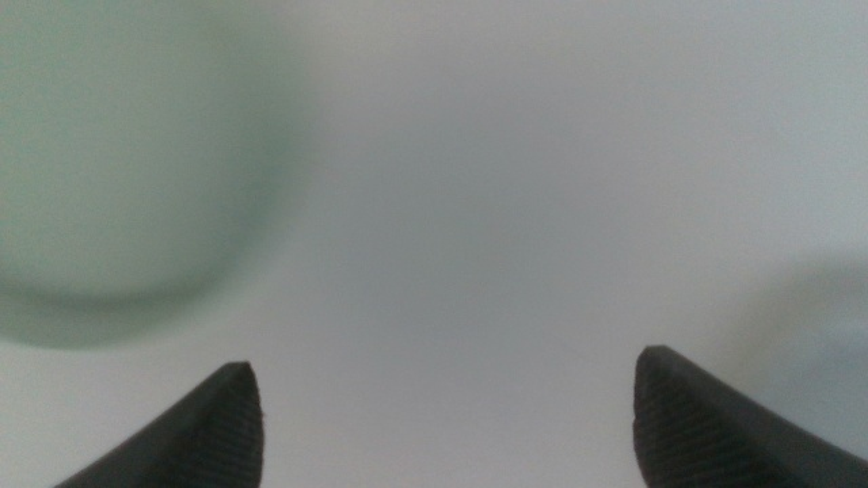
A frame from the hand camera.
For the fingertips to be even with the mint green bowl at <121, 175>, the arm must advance 15.5 cm.
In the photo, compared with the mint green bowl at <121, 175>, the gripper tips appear lower.
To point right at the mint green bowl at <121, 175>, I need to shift 13.6 cm to the left and 0.6 cm up.
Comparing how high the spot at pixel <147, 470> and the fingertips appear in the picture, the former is lower.
